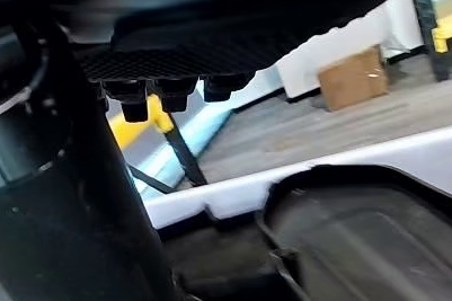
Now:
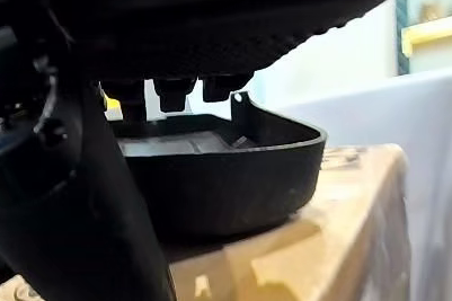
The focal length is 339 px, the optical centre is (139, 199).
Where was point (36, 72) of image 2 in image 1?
on the gripper
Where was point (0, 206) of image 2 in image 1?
on the gripper
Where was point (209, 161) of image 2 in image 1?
moved
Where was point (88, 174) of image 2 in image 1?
on the gripper
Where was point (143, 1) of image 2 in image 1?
on the gripper
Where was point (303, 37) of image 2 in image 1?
on the gripper
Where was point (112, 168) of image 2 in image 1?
on the gripper
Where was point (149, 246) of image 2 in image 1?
on the gripper
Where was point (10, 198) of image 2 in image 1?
on the gripper
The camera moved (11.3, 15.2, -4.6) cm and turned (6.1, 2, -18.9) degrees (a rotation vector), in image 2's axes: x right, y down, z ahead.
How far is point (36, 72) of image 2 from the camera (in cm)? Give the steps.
Same point in image 1: it moves with the camera, so can't triangulate
Estimated depth ≈ 5.5 cm
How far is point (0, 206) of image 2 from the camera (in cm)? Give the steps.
Same point in image 1: it moves with the camera, so can't triangulate
Estimated depth ≈ 5.7 cm
